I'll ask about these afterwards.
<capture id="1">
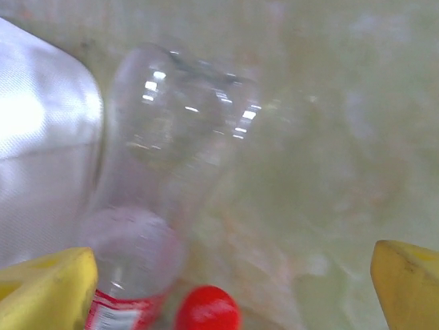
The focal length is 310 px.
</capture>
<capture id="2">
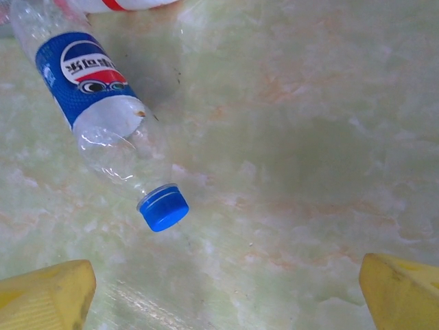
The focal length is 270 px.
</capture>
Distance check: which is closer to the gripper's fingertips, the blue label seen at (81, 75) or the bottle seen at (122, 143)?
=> the bottle
